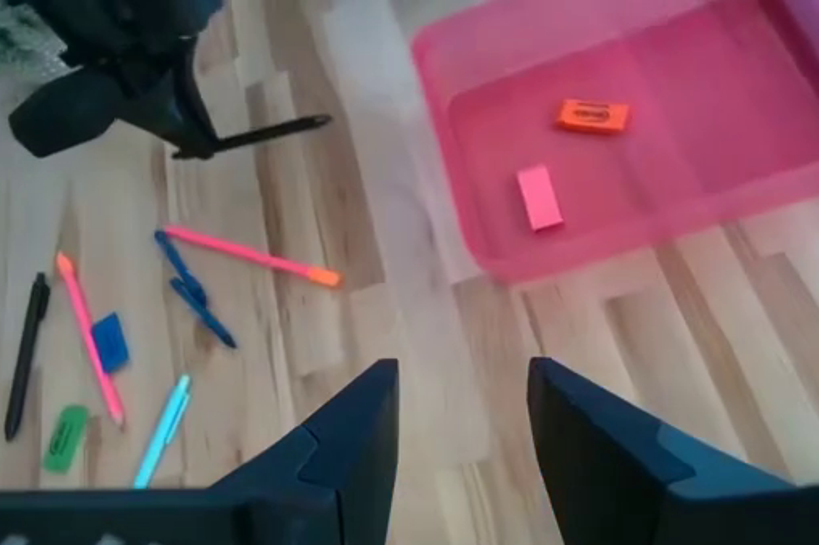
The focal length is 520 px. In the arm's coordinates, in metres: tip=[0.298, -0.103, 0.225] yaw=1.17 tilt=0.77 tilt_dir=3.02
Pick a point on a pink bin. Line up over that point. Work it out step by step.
Pink bin: at (769, 86)
Spot straight below the gripper: (536, 454)
Gap right in the picture: about 0.178 m
Gap up in the picture: about 0.239 m
Picture right, in the arm's axes = (cos(yaw), sin(yaw)) = (cos(1.17), sin(1.17)) = (0.390, 0.921)
Picture up, in the arm's axes = (-sin(yaw), cos(yaw)) = (-0.921, 0.390)
Move = gap right * picture right + gap up * picture up = 0.178 * (0.390, 0.921) + 0.239 * (-0.921, 0.390) = (-0.151, 0.257) m
Goal = tip + move = (0.298, -0.103) + (-0.151, 0.257) = (0.147, 0.154) m
Distance to move = sqrt((-0.151)^2 + 0.257^2) = 0.298 m
Lined up before the move (within 0.02 m)? 0.298 >= 0.02, so no
